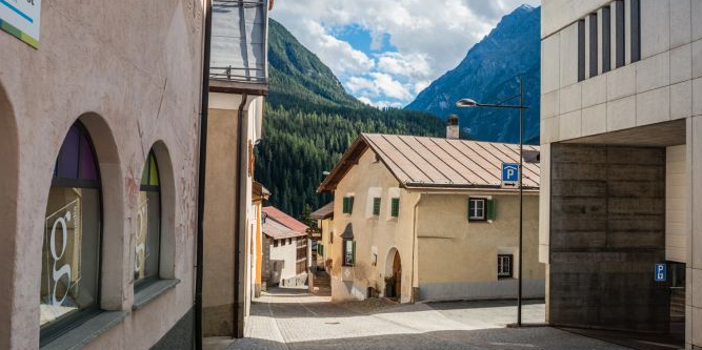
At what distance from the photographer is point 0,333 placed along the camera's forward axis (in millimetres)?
3911

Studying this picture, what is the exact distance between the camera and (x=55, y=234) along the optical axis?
519cm

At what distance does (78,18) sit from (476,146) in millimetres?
27986

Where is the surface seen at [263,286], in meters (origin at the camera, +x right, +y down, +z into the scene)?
(-6.96, 8.93, 51.15)

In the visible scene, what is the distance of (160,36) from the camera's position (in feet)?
23.8

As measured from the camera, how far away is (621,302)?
18759 millimetres

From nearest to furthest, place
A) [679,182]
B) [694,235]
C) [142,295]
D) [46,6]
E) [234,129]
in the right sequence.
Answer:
[46,6], [142,295], [694,235], [234,129], [679,182]

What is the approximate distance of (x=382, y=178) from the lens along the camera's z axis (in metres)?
29.3

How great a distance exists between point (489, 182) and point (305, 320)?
993 centimetres

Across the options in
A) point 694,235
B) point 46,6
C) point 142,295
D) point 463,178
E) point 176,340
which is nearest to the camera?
point 46,6

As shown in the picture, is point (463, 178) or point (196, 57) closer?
point (196, 57)

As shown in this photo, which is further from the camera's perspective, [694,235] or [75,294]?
[694,235]

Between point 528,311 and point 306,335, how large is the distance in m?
9.50

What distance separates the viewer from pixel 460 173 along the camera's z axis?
27.0 m

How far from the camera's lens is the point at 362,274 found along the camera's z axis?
105ft

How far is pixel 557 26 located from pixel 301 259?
58.7 metres

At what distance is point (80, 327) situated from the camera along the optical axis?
537cm

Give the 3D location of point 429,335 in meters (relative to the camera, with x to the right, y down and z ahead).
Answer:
(1.99, 4.06, 15.93)

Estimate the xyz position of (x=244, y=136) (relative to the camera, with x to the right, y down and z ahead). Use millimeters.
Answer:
(-2434, -889, 14827)

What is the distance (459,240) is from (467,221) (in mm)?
890

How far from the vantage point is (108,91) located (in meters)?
5.52

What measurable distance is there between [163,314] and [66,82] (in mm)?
4038

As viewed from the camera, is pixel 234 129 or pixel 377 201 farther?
pixel 377 201
